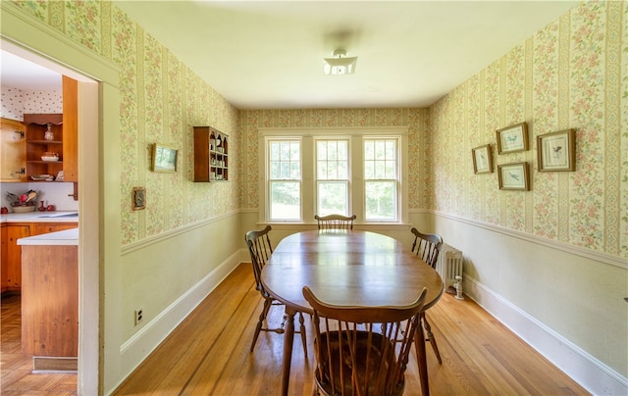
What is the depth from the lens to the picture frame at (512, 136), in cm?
222.7
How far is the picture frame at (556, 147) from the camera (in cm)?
180.4
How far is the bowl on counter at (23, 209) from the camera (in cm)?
329.1
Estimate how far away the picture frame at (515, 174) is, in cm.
221.9
